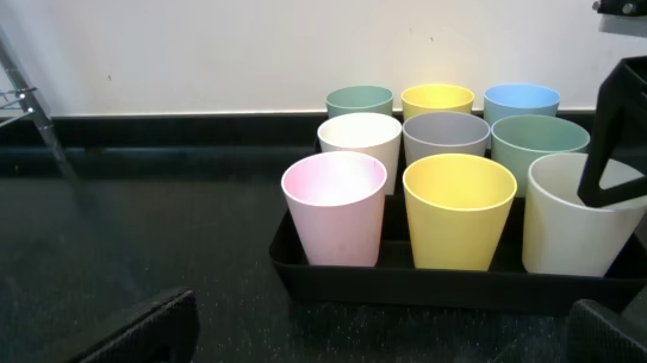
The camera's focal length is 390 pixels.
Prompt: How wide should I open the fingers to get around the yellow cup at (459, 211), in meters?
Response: ~0.064 meters.

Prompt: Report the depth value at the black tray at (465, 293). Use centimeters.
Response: ~26.3 centimeters.

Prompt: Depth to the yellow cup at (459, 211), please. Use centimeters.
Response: ~22.7 centimeters.

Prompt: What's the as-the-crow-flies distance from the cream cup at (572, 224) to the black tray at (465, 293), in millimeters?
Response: ~81 millimeters.

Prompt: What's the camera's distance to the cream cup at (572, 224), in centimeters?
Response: ~23.7 centimeters.

